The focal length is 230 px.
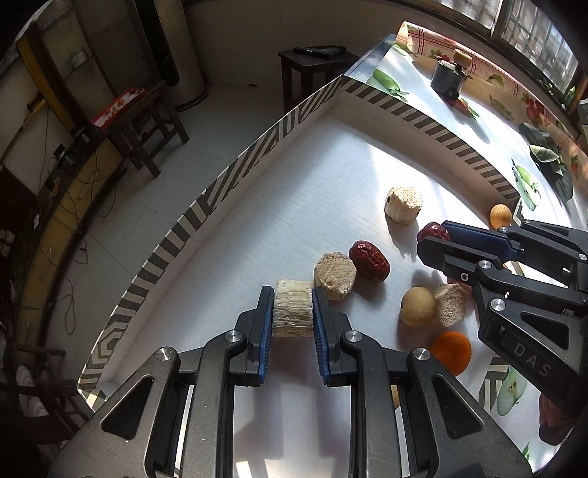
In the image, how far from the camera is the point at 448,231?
0.403 ft

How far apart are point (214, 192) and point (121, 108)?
46.96 inches

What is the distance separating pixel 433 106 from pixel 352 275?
11.62 inches

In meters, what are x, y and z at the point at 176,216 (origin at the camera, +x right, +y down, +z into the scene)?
(-0.574, -0.118, 1.029)

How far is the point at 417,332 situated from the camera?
0.407 feet

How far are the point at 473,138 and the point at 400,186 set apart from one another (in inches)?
8.39

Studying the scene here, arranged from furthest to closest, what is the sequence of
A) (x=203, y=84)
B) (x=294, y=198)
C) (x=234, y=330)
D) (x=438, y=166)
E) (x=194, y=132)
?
(x=203, y=84) → (x=194, y=132) → (x=438, y=166) → (x=294, y=198) → (x=234, y=330)

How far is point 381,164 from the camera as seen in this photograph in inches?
6.90

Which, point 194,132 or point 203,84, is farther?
point 203,84

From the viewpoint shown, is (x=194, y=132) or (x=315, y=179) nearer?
(x=315, y=179)

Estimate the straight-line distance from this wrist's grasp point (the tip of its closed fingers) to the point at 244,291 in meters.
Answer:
0.028

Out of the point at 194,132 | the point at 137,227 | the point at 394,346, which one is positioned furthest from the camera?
the point at 194,132

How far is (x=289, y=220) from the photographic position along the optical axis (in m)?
0.150

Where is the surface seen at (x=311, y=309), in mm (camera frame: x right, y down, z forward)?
(9, 32, 101)

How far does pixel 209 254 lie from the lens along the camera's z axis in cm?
13.7

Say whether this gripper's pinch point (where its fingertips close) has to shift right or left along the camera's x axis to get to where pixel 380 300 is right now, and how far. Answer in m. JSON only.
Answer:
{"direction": "right", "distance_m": 0.057}

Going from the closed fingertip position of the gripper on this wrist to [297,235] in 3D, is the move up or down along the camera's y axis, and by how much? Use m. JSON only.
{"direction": "up", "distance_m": 0.038}

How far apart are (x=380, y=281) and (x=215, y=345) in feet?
0.336

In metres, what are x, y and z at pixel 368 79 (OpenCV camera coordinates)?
(0.098, -0.205, 0.223)

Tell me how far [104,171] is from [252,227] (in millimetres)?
1457

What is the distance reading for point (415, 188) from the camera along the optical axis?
0.552 ft

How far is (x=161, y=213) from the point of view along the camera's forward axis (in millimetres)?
1039

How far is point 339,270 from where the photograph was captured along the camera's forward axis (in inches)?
4.94

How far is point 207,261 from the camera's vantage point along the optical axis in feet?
0.442

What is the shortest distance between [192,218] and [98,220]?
58.25 inches

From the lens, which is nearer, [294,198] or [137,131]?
[294,198]

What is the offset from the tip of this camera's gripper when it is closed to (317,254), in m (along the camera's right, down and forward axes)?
(0.017, -0.025, 0.012)
